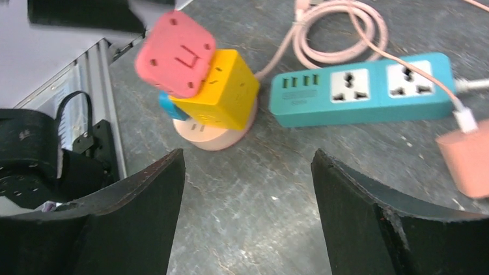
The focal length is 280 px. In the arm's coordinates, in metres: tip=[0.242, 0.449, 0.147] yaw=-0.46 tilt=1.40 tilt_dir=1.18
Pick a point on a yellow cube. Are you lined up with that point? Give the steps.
Yellow cube: at (219, 107)
Where the gripper would land, going straight down: (306, 205)
Gap right in the image ≈ -0.053 m
Gap up in the image ≈ 0.072 m
Image right, in the arm's axes = (cos(yaw), sin(yaw)) = (cos(-0.46), sin(-0.46)) = (0.896, -0.444)
Image up, in the arm's axes = (-sin(yaw), cos(yaw)) = (0.444, 0.896)
Move = gap right * image right + gap up * image up = -0.053 * (0.896, -0.444) + 0.072 * (0.444, 0.896) = (-0.016, 0.088) m
Goal = tip + move = (0.242, 0.449) + (-0.016, 0.088) = (0.226, 0.537) m
Length of the move = sqrt((-0.016)^2 + 0.088^2) = 0.089 m
Lined up (within 0.02 m)? 0.089 >= 0.02, so no
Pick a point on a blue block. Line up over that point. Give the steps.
Blue block: at (176, 114)
Where the gripper would land, going straight down: (306, 205)
Gap right in the image ≈ -0.117 m
Gap up in the image ≈ 0.093 m
Image right, in the arm's axes = (cos(yaw), sin(yaw)) = (cos(-0.46), sin(-0.46)) = (0.896, -0.444)
Image up, in the arm's axes = (-sin(yaw), cos(yaw)) = (0.444, 0.896)
Move = gap right * image right + gap up * image up = -0.117 * (0.896, -0.444) + 0.093 * (0.444, 0.896) = (-0.064, 0.135) m
Goal = tip + move = (0.242, 0.449) + (-0.064, 0.135) = (0.178, 0.584) m
Length of the move = sqrt((-0.064)^2 + 0.135^2) = 0.149 m
Already lined up (within 0.02 m)? 0.149 >= 0.02, so no
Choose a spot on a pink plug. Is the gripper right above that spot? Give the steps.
Pink plug: at (176, 53)
Where the gripper would land, going straight down: (306, 205)
Gap right in the image ≈ -0.071 m
Gap up in the image ≈ 0.105 m
Image right, in the arm's axes = (cos(yaw), sin(yaw)) = (cos(-0.46), sin(-0.46)) = (0.896, -0.444)
Image up, in the arm's axes = (-sin(yaw), cos(yaw)) = (0.444, 0.896)
Move = gap right * image right + gap up * image up = -0.071 * (0.896, -0.444) + 0.105 * (0.444, 0.896) = (-0.017, 0.126) m
Goal = tip + move = (0.242, 0.449) + (-0.017, 0.126) = (0.225, 0.575) m
Length of the move = sqrt((-0.017)^2 + 0.126^2) = 0.127 m
Lined up (within 0.02 m)? 0.127 >= 0.02, so no
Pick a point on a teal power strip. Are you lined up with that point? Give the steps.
Teal power strip: at (372, 92)
Where the gripper would land, going straight down: (306, 205)
Gap right in the image ≈ 0.075 m
Gap up in the image ≈ 0.085 m
Image right, in the arm's axes = (cos(yaw), sin(yaw)) = (cos(-0.46), sin(-0.46)) = (0.896, -0.444)
Image up, in the arm's axes = (-sin(yaw), cos(yaw)) = (0.444, 0.896)
Move = gap right * image right + gap up * image up = 0.075 * (0.896, -0.444) + 0.085 * (0.444, 0.896) = (0.105, 0.043) m
Goal = tip + move = (0.242, 0.449) + (0.105, 0.043) = (0.347, 0.492) m
Length of the move = sqrt(0.105^2 + 0.043^2) = 0.113 m
Lined up (within 0.02 m)? 0.113 >= 0.02, so no
